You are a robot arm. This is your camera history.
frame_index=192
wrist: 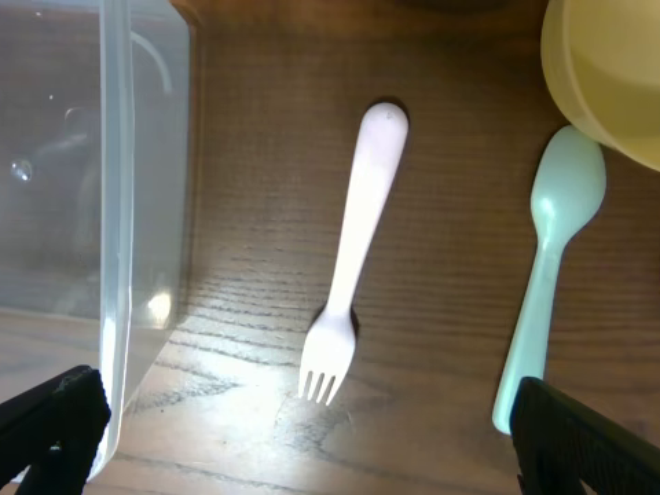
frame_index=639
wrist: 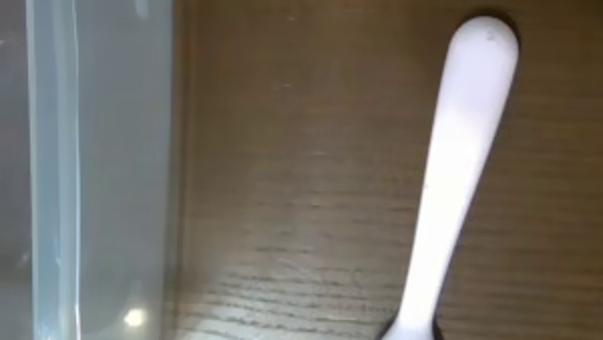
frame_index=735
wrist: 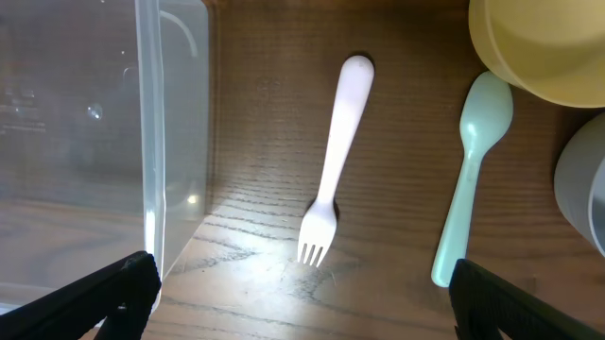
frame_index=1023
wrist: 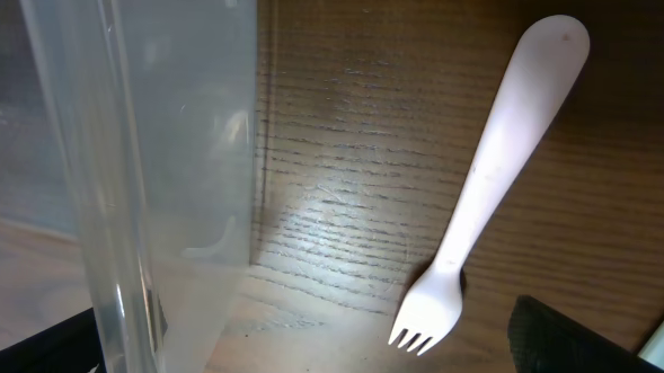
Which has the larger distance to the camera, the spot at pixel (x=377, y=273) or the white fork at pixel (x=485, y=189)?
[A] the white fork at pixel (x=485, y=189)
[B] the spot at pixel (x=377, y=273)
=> B
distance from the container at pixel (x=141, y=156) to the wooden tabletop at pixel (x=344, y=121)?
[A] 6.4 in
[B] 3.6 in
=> B
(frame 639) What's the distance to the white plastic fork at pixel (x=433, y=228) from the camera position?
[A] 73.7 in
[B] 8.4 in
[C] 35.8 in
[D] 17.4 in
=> B
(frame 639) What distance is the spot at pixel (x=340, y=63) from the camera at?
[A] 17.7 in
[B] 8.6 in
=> B
